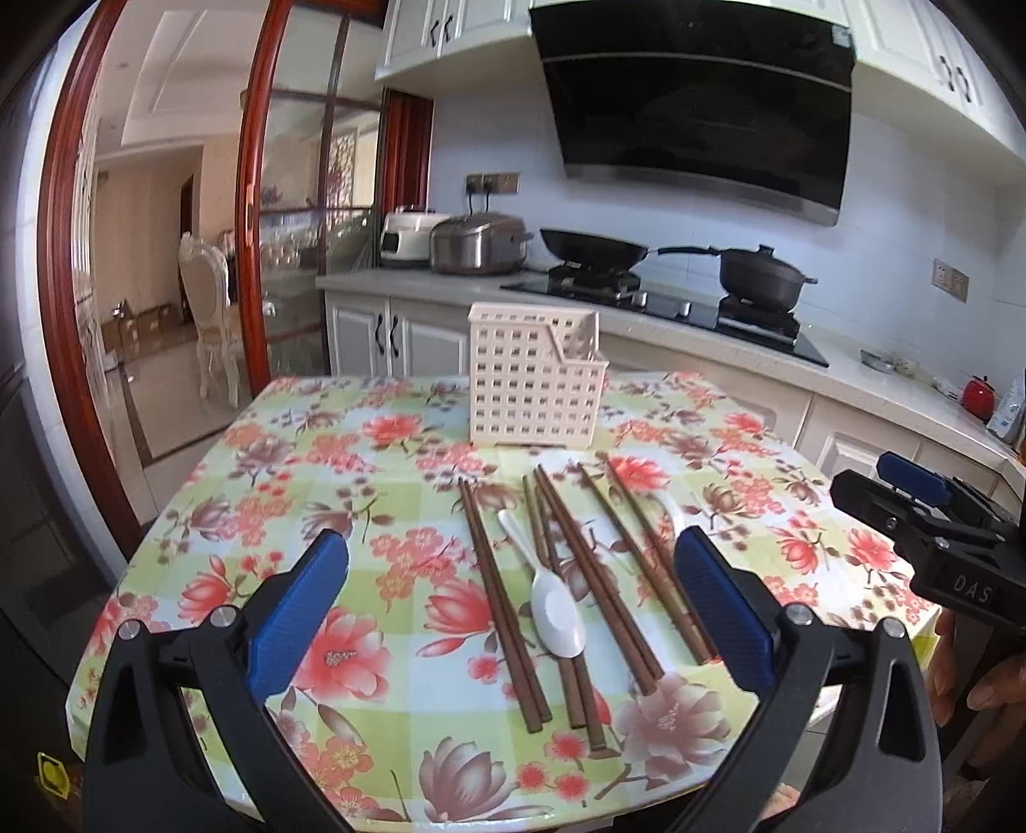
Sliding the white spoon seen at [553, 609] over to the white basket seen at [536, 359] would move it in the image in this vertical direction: up.
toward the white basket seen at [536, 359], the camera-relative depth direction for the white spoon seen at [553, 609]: farther
